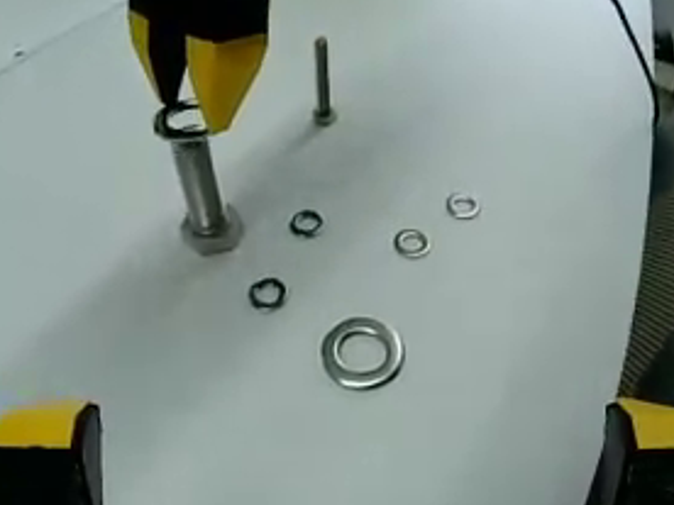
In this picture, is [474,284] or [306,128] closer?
[474,284]

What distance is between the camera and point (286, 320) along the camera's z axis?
0.792 ft

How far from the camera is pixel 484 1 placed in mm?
520

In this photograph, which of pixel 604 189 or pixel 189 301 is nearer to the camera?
pixel 189 301

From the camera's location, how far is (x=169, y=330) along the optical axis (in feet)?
0.772

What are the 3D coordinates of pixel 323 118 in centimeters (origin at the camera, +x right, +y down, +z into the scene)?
(-0.9, -9.2, 34.8)

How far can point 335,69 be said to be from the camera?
0.401 metres

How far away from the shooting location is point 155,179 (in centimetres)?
30.9

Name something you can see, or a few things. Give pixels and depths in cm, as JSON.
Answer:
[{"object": "large upright bolt", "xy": [194, 189], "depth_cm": 24.3}]

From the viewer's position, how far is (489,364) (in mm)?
224

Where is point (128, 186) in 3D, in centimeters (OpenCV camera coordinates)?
(-13.1, -3.9, 30.5)

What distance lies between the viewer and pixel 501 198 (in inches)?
11.67

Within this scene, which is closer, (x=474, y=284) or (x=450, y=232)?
(x=474, y=284)

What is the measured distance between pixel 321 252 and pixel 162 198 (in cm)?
10.5

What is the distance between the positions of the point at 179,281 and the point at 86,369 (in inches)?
2.61

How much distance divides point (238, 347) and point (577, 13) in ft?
1.753

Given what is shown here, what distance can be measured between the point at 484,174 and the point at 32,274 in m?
0.276

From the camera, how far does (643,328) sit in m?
0.253
